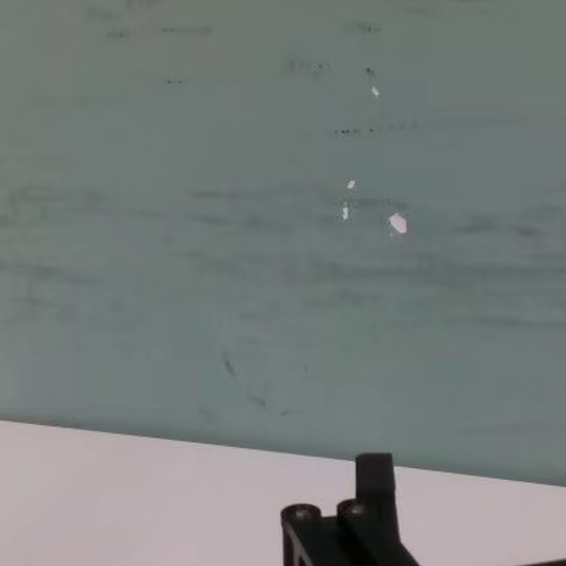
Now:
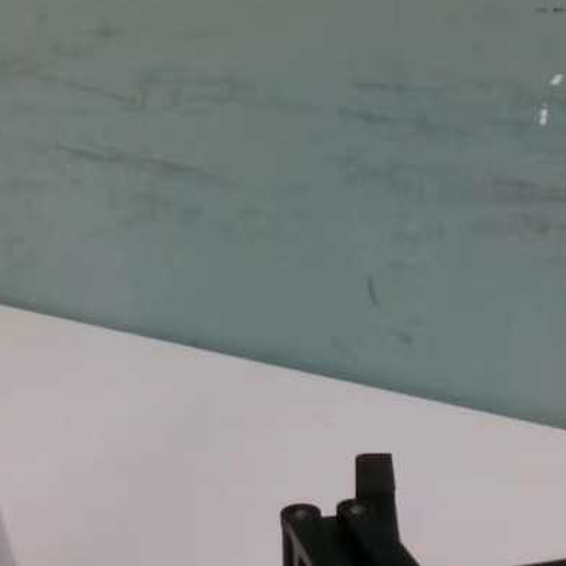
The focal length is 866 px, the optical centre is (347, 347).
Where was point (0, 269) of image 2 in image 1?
out of view
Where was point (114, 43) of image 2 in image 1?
out of view
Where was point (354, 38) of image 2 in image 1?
[190, 157]
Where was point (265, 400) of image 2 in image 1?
[142, 467]
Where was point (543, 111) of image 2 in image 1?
[345, 209]
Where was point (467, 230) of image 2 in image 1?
[299, 307]
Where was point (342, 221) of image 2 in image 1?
[197, 307]
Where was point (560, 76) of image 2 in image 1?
[354, 182]
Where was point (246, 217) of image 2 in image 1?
[115, 309]
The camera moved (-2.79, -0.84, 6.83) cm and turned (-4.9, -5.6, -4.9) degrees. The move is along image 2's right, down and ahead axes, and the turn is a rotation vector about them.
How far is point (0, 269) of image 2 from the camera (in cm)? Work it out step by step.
In image 1: out of view, so can't triangulate
Depth ≈ 55.0 cm
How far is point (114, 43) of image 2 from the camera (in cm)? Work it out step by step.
In image 1: out of view, so can't triangulate
Depth ≈ 42.6 cm
